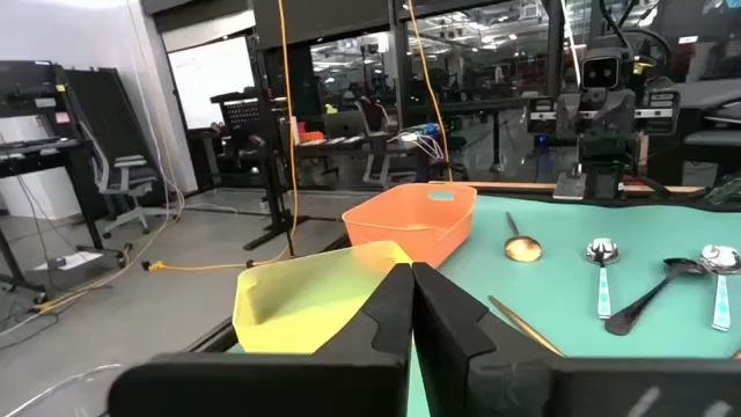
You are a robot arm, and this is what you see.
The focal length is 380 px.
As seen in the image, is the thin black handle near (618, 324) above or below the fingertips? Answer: below
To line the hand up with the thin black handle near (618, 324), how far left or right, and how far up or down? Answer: right: 227 mm, down: 171 mm
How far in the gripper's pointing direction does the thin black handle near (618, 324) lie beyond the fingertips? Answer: approximately 207 mm
